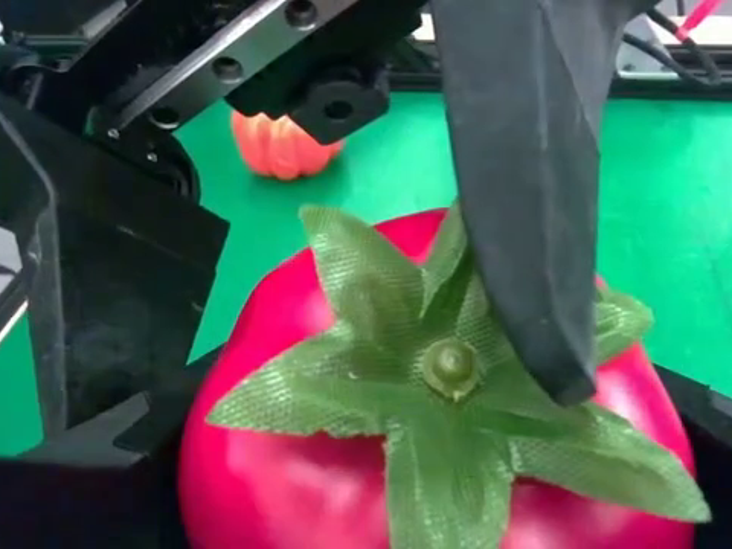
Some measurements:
- Straight-line distance, the spot at (651, 202) to the spot at (446, 296) (millimetres)? Leave out the unit.
= 335
- Straight-line distance, the spot at (136, 67) to the spot at (238, 72) (millimetres)? Leave out the unit.
= 23
- Straight-line distance, the spot at (394, 160) to the spot at (174, 348) (millimetres)? Leave out the unit.
= 308
- how much further back is the spot at (651, 202) compared to the spot at (446, 296)
Give it in millimetres. Leave out the unit.
= 273
- Depth estimate for the spot at (394, 160), please. Give it in millimetres. Leave out the unit.
= 393
- Depth of the spot at (136, 67) from the viewer (millimetres)? Leave out the unit.
= 112
- depth from camera for the spot at (174, 348)
Give it in millimetres. Leave out the unit.
= 111
